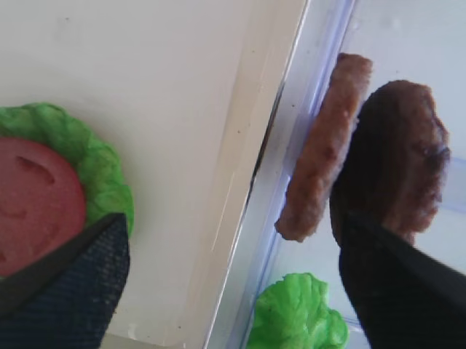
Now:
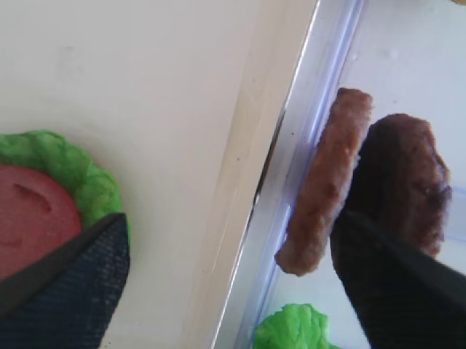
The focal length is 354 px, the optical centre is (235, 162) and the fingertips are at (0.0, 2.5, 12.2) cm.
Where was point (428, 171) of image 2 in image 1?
[427, 133]
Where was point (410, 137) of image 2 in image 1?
[410, 100]
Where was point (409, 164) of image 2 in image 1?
[408, 127]
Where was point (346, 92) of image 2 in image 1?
[346, 57]
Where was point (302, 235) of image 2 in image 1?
[301, 199]
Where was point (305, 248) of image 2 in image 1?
[304, 211]
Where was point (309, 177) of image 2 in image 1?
[308, 141]
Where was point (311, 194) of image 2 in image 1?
[309, 158]
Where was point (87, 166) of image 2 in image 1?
[88, 138]
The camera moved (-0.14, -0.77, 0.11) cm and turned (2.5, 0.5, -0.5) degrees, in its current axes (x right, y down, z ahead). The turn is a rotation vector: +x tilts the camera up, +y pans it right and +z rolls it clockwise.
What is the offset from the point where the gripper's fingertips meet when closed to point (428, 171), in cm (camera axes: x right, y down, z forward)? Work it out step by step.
Match in image 1: (427, 133)
Lens distortion: small
Corrected for the turn = (427, 133) rotated by (-2.5, -0.5, 0.5) degrees = (423, 150)
Parallax in y = 150 - 171 = -21 px
Pixels from centre = 150 - 162 = -12 px
Depth = (focal length * move down - pixels from centre * move ahead) / parallax = (354 * (-0.77) - (-12) * 0.11) / (-21) = (-272.58 - (-1.32)) / (-21) = -271.26 / (-21) = 12.9 cm
Right of the camera = (x - centre x) * depth / focal length = (428 - 235) * 12.9 / 354 = 7.0 cm
Down from the camera = (y - centre y) * depth / focal length = (171 - 162) * 12.9 / 354 = 0.3 cm
Offset = (right, down, depth) - fingertips = (7.0, 0.3, 12.9) - (0.0, 2.5, 12.2) = (7.0, -2.2, 0.7) cm
Between the fingers? no
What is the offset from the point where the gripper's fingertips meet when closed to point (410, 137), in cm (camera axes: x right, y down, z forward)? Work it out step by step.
Match in image 1: (410, 100)
Lens distortion: small
Corrected for the turn = (410, 100) rotated by (-2.5, -0.5, 0.5) degrees = (406, 118)
Parallax in y = 118 - 137 = -19 px
Pixels from centre = 118 - 162 = -44 px
Depth = (focal length * move down - pixels from centre * move ahead) / parallax = (354 * (-0.77) - (-44) * 0.11) / (-19) = (-272.58 - (-4.84)) / (-19) = -267.74 / (-19) = 14.1 cm
Right of the camera = (x - centre x) * depth / focal length = (410 - 235) * 14.1 / 354 = 7.0 cm
Down from the camera = (y - centre y) * depth / focal length = (137 - 162) * 14.1 / 354 = -1.0 cm
Offset = (right, down, depth) - fingertips = (7.0, -1.0, 14.1) - (0.0, 2.5, 12.2) = (7.0, -3.5, 1.9) cm
Between the fingers? no
